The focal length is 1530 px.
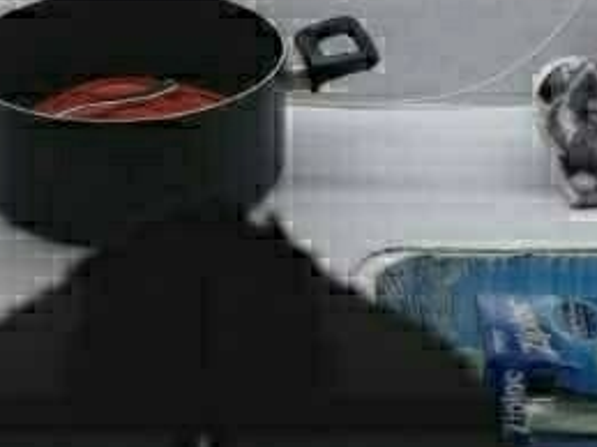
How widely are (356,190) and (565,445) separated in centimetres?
30.4

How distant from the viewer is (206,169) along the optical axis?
39.10 inches

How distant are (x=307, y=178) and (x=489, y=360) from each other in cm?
32.1

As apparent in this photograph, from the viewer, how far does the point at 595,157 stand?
104.5cm

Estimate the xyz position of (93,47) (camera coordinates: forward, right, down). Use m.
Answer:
(1.110, -0.150, -0.129)

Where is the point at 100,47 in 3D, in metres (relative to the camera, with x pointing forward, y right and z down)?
(1.110, -0.145, -0.129)

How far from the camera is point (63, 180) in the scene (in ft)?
3.202

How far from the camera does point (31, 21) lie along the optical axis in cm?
109.1

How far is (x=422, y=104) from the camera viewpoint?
1.172m

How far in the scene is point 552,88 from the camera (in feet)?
3.479

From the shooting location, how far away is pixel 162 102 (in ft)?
3.592

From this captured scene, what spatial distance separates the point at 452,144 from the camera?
112.4 centimetres

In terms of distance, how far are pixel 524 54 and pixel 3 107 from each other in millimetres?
408

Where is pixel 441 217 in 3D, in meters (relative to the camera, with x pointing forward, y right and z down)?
(1.035, 0.096, -0.004)

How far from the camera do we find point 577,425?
807 millimetres

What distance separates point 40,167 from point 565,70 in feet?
1.200
